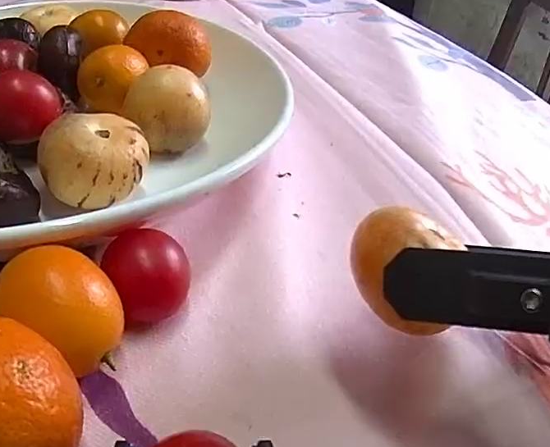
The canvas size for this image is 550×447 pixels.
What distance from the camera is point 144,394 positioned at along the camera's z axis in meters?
0.138

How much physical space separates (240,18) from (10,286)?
1.228 ft

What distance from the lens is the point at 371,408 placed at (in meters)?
0.148

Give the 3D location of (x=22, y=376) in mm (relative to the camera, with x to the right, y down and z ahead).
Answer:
(-55, 32, 97)

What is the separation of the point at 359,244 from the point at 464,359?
0.066m

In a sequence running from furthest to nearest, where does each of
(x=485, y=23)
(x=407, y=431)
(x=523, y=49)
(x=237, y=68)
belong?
(x=485, y=23) → (x=523, y=49) → (x=237, y=68) → (x=407, y=431)

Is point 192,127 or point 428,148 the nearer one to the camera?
point 192,127

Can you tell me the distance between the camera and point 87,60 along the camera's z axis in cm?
22.3

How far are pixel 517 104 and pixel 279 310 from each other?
33.5 cm

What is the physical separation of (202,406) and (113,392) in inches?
1.06

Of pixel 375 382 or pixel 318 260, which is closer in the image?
pixel 375 382

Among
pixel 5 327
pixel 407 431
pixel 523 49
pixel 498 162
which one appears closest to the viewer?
pixel 5 327

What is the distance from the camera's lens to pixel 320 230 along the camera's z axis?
21.2cm

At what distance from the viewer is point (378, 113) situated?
0.312 meters

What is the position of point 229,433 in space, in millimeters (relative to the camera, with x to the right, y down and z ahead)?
(-12, 59, 134)

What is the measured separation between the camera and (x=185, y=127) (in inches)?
8.42

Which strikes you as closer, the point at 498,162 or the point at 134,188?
the point at 134,188

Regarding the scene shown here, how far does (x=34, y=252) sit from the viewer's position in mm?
131

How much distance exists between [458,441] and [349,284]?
2.83 inches

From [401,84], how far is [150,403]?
0.974 ft

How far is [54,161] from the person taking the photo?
0.533 ft

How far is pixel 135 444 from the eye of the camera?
0.410ft

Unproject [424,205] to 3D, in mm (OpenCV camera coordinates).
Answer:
(74, -11, 242)
